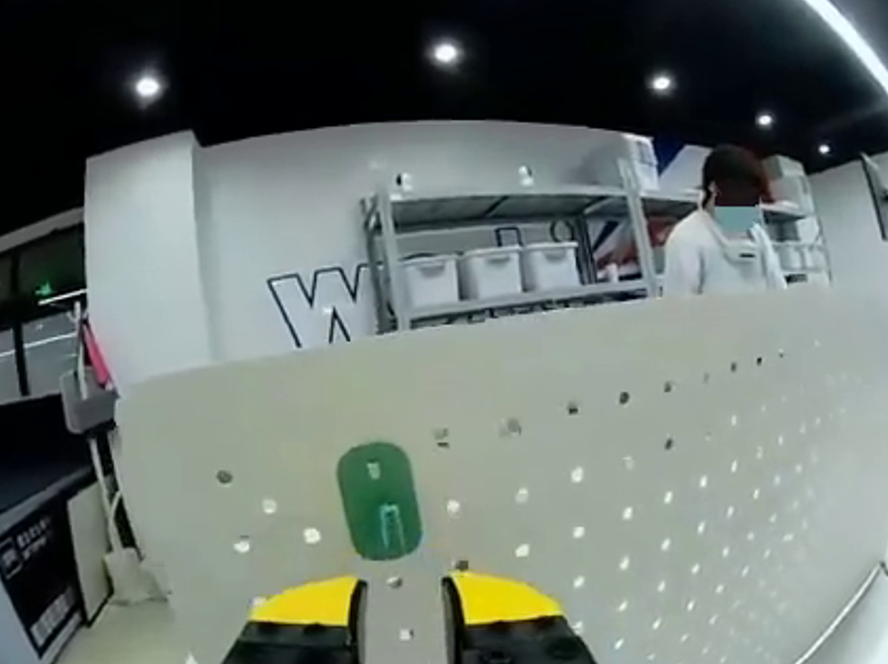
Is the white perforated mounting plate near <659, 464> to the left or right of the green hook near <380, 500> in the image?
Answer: Right
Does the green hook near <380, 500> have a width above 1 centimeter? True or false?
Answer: True
